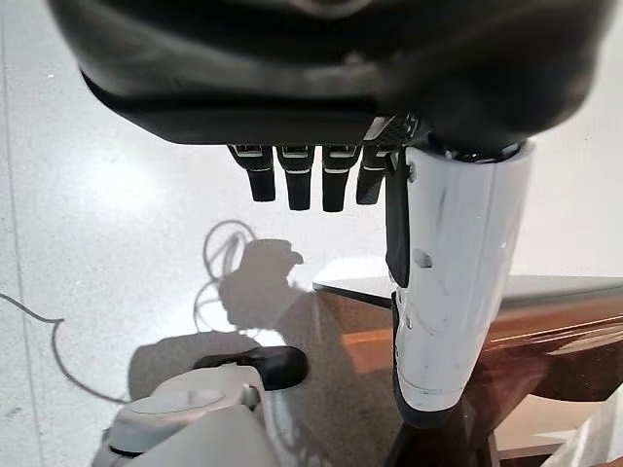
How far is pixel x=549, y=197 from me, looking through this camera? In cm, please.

72.7 cm

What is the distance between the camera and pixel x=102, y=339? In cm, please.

47.4 cm

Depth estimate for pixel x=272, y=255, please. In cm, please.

56.5 cm

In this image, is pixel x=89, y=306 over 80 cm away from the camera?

nope

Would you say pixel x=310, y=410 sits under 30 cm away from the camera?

nope

